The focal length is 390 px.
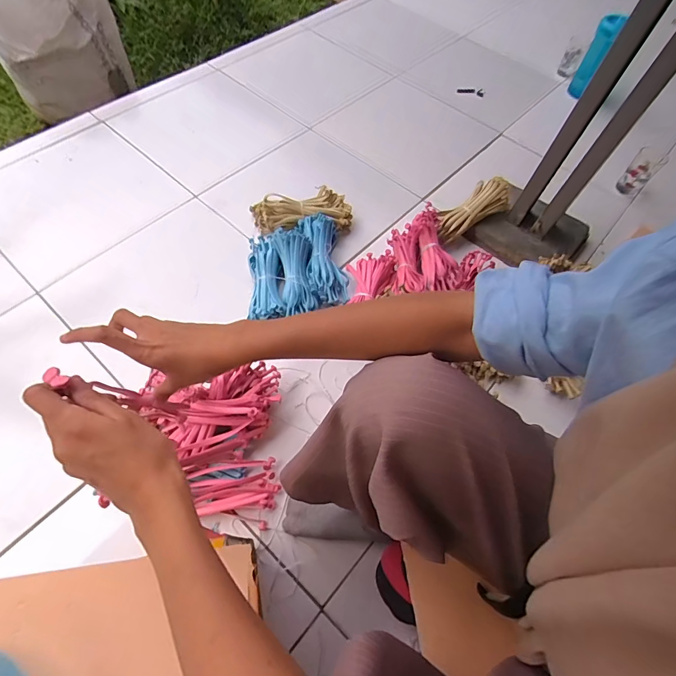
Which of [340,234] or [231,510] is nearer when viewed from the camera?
[231,510]

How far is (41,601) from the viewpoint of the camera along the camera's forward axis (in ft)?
1.173

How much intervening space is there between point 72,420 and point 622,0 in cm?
230.7

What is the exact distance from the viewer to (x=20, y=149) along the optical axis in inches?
37.51

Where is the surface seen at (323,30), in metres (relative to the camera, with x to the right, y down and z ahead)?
(-0.047, -1.001, 1.282)

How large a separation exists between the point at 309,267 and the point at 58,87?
3.349 feet

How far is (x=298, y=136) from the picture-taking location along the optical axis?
1047mm

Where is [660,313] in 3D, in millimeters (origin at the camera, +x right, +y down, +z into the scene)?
(168, -13, 205)

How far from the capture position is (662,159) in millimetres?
952

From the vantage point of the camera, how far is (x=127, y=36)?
1486 millimetres

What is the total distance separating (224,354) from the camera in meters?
0.345

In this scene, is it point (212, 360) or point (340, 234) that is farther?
point (340, 234)

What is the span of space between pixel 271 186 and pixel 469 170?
1.780ft

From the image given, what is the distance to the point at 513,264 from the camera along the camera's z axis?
87.6 cm

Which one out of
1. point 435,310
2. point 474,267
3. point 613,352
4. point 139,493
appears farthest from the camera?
point 474,267

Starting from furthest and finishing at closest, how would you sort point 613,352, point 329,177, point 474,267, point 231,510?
1. point 329,177
2. point 474,267
3. point 231,510
4. point 613,352

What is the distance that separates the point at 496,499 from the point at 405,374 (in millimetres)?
134

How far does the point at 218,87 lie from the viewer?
1.204m

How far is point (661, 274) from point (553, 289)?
7.1 centimetres

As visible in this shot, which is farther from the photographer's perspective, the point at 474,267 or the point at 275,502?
the point at 474,267

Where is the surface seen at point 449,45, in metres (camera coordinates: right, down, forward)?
(0.356, -0.933, 1.256)

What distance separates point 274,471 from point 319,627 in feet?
0.735

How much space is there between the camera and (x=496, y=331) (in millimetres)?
282
